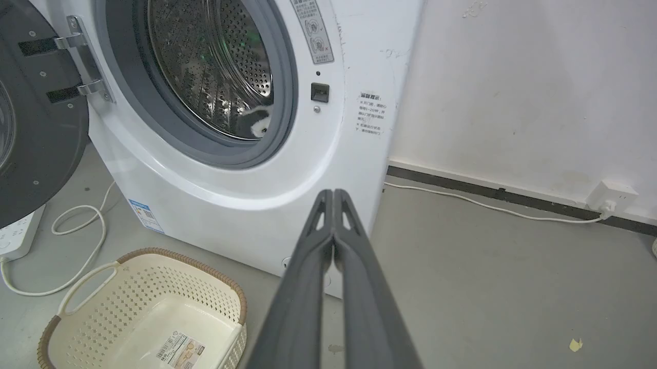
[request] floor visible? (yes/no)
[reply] Yes.
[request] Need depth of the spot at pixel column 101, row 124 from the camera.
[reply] About 46.9 centimetres.
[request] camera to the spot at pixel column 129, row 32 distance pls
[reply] About 39.4 centimetres.
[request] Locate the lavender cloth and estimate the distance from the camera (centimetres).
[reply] Can't see any lavender cloth.
